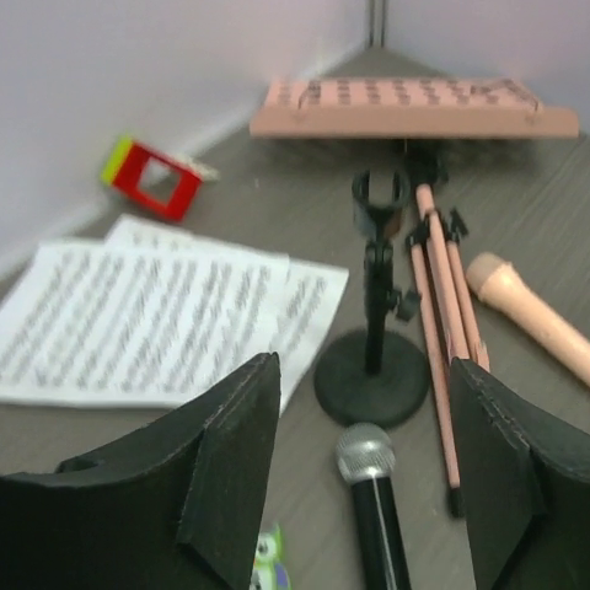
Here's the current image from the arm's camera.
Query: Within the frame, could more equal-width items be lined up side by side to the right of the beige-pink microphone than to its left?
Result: No
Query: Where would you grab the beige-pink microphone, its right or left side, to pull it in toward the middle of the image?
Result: Left
